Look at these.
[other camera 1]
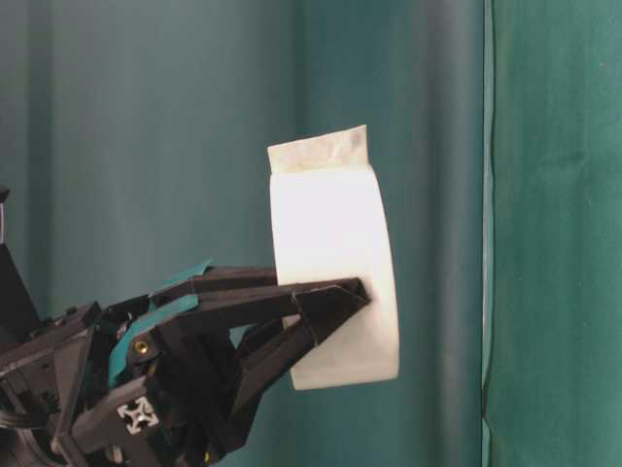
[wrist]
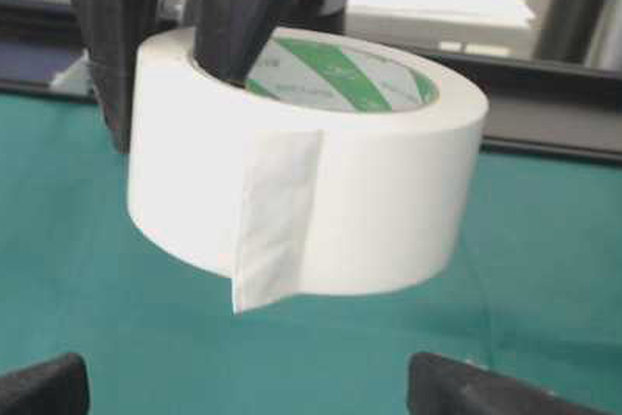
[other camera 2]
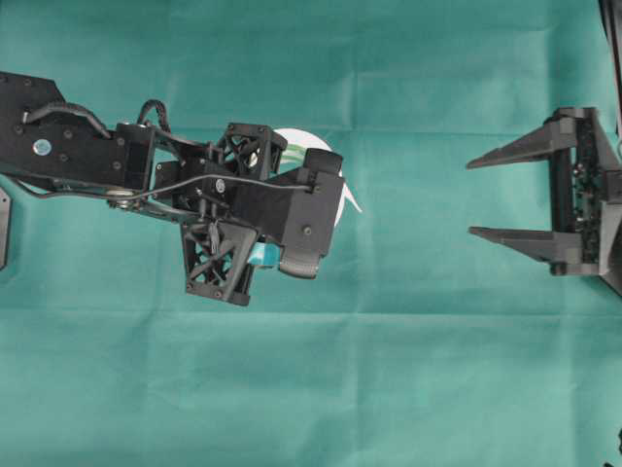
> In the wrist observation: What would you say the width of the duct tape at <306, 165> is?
0.103 metres
